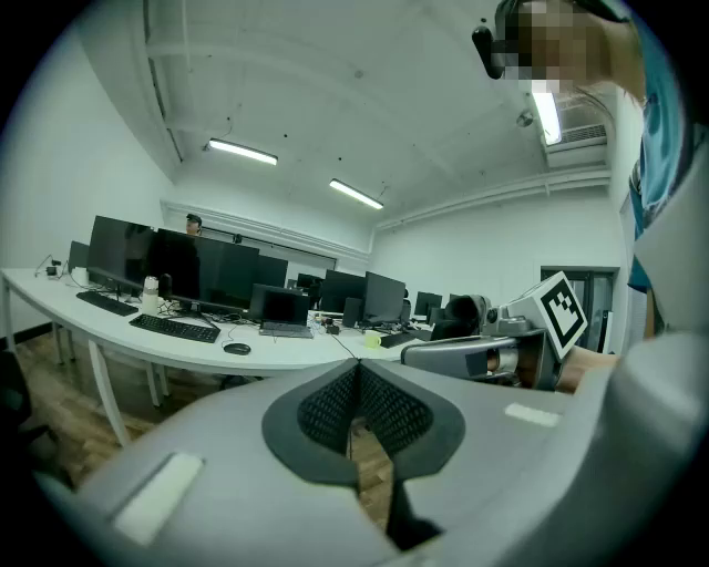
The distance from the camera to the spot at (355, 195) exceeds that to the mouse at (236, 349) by 7.8 ft.
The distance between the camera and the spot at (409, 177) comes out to 9.3 ft.
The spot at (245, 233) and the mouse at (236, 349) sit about 11.1 ft from each other.
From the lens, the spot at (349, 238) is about 13.8 ft away.
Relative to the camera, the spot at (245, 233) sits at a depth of 10.1 ft.
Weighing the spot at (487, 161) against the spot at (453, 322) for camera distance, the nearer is the spot at (453, 322).
